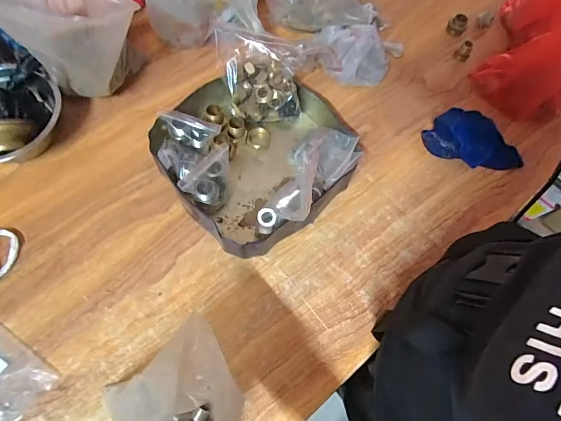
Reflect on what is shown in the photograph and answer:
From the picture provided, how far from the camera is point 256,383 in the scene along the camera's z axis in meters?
0.45

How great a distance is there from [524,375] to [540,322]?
0.03 meters

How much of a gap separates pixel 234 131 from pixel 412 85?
1.108 feet

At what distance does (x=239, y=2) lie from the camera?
61.8 cm

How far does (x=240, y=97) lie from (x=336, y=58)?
0.19 m

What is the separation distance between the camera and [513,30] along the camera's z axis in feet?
2.23

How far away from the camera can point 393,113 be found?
627mm

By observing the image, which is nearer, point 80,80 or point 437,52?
point 80,80

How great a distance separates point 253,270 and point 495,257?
29.4cm

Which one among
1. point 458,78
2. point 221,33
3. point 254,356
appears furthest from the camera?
point 458,78

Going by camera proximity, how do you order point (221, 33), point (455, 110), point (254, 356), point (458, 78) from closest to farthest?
point (254, 356)
point (221, 33)
point (455, 110)
point (458, 78)

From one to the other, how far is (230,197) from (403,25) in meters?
0.50

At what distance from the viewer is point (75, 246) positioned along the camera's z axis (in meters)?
0.51

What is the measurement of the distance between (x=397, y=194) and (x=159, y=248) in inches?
14.50

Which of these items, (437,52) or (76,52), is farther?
(437,52)

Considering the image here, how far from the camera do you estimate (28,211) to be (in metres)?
0.53

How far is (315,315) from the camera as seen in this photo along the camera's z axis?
0.49 m

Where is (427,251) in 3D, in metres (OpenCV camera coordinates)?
(0.214, 0.061, 0.534)

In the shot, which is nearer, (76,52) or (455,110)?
(76,52)

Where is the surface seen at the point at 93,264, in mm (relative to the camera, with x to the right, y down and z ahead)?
(-262, 76, 498)

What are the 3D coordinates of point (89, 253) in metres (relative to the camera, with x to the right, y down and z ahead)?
(-0.271, 0.062, 0.503)

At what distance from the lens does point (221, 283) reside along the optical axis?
0.50 m

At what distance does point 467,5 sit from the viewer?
77.1 cm
